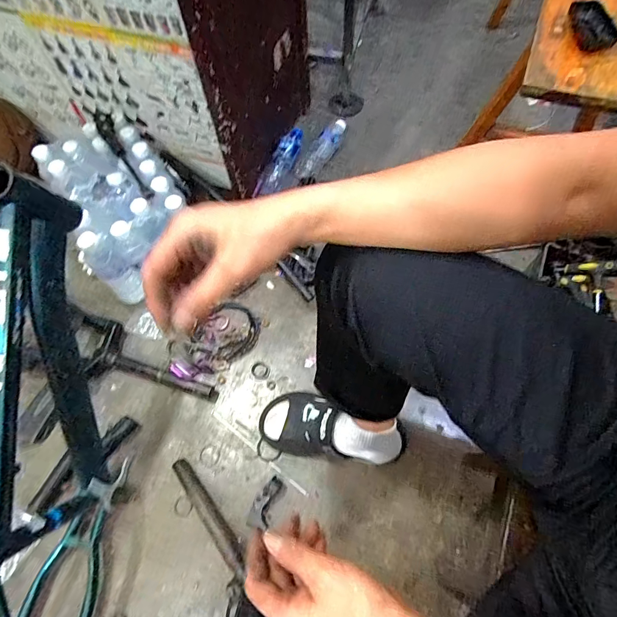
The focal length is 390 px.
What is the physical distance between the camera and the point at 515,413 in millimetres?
361

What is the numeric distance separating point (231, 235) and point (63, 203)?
387mm

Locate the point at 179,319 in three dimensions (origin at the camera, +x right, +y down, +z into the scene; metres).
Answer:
(-0.099, 0.009, 0.300)

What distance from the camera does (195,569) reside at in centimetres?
69.3

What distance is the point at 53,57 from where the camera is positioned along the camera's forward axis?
83.7 centimetres

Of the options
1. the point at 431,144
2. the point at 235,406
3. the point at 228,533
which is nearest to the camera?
the point at 228,533

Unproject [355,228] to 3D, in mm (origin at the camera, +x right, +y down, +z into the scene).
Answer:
(39, -66, 324)

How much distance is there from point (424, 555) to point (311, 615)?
46.1 cm

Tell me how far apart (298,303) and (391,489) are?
430 millimetres

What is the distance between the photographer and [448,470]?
2.435ft

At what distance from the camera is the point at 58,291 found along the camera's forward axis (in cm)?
56.6

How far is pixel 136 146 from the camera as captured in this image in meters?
0.86

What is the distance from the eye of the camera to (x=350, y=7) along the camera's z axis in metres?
1.07

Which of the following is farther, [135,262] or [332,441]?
[135,262]

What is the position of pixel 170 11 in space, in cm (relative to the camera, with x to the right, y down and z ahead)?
(-23.4, -50.3, 66.3)

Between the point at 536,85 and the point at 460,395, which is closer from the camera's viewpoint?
the point at 460,395

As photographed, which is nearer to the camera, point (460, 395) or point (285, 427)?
point (460, 395)

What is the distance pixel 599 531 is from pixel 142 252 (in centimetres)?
82.1

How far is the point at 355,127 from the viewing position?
1188 mm

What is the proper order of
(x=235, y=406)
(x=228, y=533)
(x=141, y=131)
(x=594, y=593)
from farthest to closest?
(x=141, y=131) > (x=235, y=406) > (x=228, y=533) > (x=594, y=593)

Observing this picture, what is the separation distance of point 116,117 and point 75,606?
1.00 metres

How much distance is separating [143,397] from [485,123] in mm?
927

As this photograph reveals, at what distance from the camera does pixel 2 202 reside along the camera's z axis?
18.54 inches
